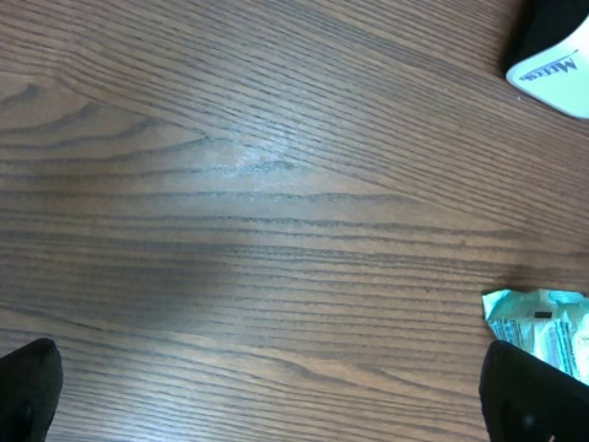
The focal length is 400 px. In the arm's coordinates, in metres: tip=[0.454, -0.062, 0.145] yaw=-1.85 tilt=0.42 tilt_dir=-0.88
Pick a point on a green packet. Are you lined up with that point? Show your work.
Green packet: at (554, 323)
Going straight down, the gripper lands at: (202, 250)
Error right in the image: about 0.209 m
Error up in the image: about -0.044 m
Image right, in the arm's axes = (cos(yaw), sin(yaw)) = (cos(-1.85), sin(-1.85)) = (-0.276, -0.961)
Image up, in the arm's axes = (-sin(yaw), cos(yaw)) = (0.961, -0.276)
Move = error right * image right + error up * image up = 0.209 * (-0.276, -0.961) + (-0.044) * (0.961, -0.276) = (-0.100, -0.189) m
Goal = tip + move = (0.454, -0.062) + (-0.100, -0.189) = (0.354, -0.251) m
Length of the move = sqrt((-0.100)^2 + (-0.189)^2) = 0.214 m
Lined up (within 0.02 m)? 0.214 >= 0.02, so no
